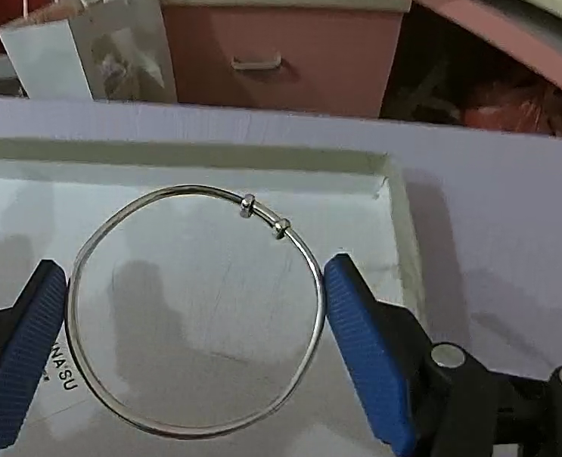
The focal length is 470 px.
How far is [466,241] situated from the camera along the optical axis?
216 mm

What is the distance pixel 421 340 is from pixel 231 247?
12.5 cm

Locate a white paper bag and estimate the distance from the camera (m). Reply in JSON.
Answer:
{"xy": [83, 48], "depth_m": 0.443}

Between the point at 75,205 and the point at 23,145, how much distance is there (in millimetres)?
40

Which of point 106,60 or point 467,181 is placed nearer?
point 467,181

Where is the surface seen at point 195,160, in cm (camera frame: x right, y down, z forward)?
(-3.9, -3.1, 21.0)

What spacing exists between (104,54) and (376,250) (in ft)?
1.37

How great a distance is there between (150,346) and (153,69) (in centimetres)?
45.5

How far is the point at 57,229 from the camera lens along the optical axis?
20.1cm

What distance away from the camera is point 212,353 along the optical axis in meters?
0.18

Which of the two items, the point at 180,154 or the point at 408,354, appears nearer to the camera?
the point at 408,354

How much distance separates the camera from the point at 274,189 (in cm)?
21.7

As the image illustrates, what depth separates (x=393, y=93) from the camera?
81.9 cm

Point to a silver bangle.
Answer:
[174, 427]

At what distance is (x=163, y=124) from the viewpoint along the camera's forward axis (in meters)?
0.24

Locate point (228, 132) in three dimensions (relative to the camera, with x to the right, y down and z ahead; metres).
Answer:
(-0.028, -0.050, 0.241)

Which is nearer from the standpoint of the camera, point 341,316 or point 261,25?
point 341,316

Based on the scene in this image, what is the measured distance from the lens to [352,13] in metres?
0.53

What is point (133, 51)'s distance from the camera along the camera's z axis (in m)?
0.51
